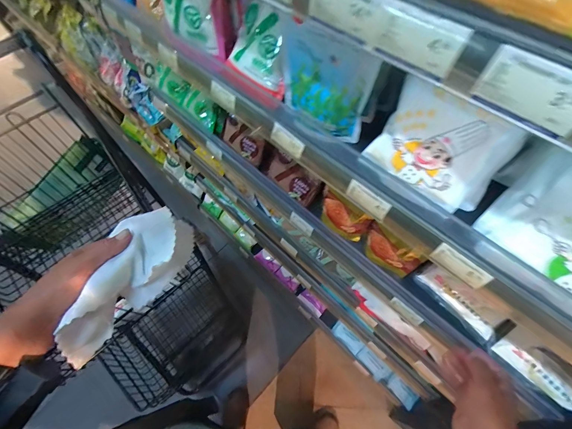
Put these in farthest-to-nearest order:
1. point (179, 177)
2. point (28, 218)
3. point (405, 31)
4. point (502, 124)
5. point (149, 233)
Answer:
point (179, 177), point (28, 218), point (149, 233), point (502, 124), point (405, 31)

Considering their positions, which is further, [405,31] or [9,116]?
[9,116]

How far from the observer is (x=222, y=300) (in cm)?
115.5

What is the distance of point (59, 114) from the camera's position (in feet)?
2.416

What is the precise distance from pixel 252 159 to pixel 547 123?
1.866 ft

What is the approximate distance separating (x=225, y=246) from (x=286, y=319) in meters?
0.488

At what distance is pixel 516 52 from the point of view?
7.37 inches

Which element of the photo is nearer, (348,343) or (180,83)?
(180,83)

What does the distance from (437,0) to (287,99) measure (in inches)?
10.46

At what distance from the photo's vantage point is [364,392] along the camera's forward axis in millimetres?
1135

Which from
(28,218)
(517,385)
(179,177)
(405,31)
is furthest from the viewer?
(179,177)

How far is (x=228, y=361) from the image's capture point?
1092 millimetres

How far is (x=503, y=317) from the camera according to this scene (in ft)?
1.710

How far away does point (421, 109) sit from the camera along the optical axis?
323mm

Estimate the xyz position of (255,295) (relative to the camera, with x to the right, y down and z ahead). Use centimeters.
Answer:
(-13.6, 36.2, 129.7)

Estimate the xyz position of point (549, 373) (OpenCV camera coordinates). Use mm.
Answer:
(433, 261, 474)

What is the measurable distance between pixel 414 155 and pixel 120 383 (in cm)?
95.9

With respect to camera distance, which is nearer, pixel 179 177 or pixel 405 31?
pixel 405 31

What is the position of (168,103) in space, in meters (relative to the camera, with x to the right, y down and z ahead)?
(-0.350, -0.331, 0.861)

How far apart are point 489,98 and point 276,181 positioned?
503 mm

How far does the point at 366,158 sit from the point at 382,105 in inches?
3.74

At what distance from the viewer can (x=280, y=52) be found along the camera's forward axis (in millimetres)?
423

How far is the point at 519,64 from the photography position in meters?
0.188
